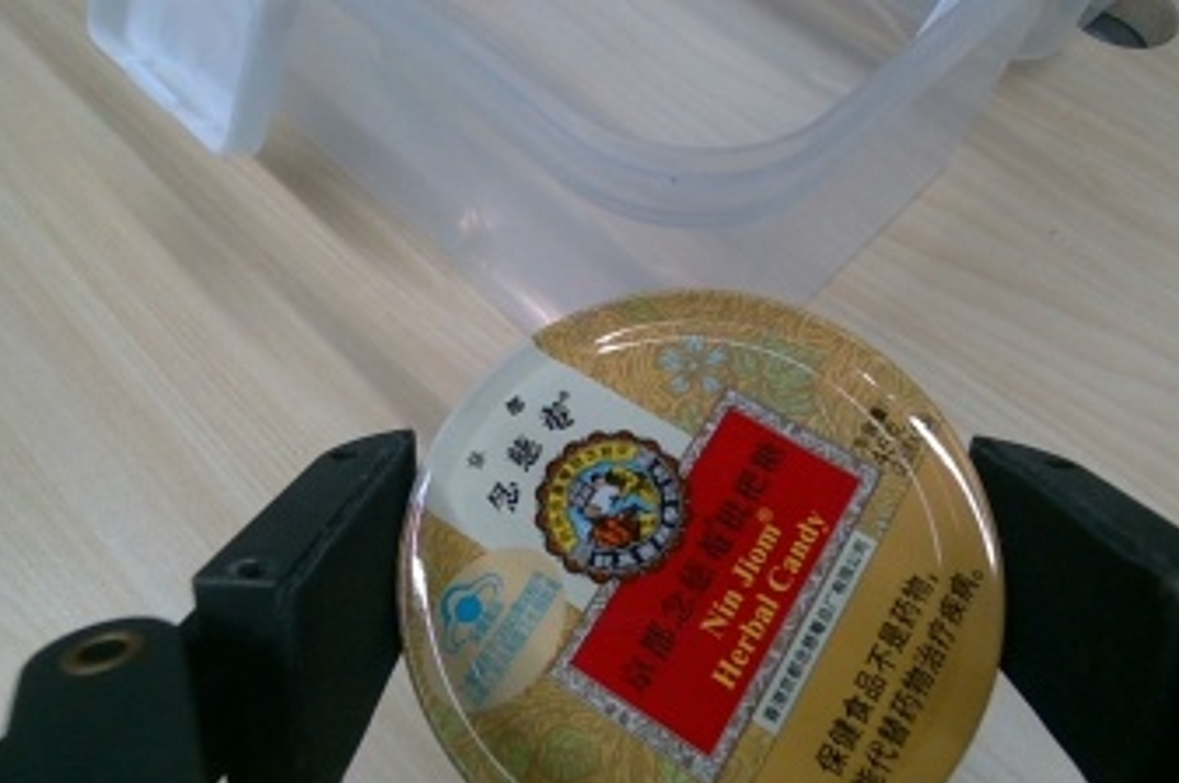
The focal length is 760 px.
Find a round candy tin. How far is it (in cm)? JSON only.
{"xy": [701, 588], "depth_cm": 8.0}
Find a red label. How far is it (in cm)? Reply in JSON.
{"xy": [676, 644], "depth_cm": 7.9}
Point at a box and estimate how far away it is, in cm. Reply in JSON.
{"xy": [732, 96], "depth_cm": 28.4}
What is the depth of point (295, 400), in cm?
22.4
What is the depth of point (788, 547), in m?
0.081
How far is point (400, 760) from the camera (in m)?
0.184
